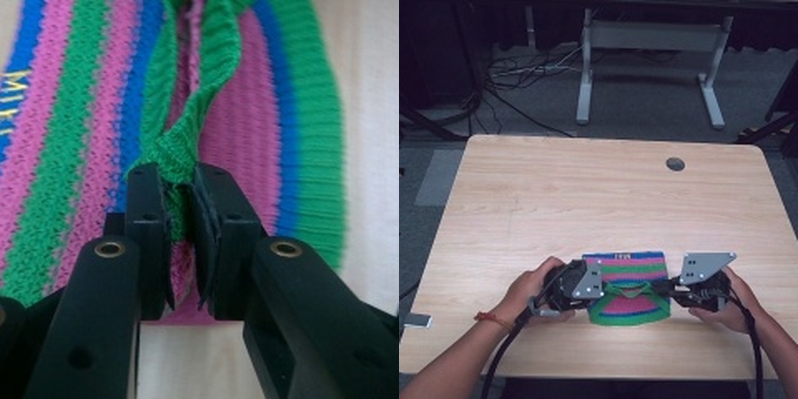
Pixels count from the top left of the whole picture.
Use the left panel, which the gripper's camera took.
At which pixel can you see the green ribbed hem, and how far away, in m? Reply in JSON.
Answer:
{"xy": [188, 123], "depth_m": 0.117}

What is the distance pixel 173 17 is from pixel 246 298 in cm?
14.7

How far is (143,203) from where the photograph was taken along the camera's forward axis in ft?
0.273

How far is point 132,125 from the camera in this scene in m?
0.162

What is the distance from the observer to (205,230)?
87 millimetres

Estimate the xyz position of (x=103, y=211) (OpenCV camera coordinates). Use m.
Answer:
(-0.041, 0.005, 0.148)

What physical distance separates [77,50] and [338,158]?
13.7 centimetres

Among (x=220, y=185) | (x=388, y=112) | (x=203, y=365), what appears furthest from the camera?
(x=388, y=112)

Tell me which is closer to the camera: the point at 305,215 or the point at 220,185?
the point at 220,185

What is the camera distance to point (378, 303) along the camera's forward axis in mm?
129

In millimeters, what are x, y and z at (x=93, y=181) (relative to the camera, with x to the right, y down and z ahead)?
(-47, -8, 155)

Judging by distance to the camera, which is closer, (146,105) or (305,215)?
(305,215)

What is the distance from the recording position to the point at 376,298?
5.08 inches

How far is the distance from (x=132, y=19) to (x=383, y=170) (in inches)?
5.42

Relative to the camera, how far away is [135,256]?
0.228ft

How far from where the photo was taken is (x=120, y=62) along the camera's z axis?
17.5 centimetres

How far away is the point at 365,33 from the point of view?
0.164 metres

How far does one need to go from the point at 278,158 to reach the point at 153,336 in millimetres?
84
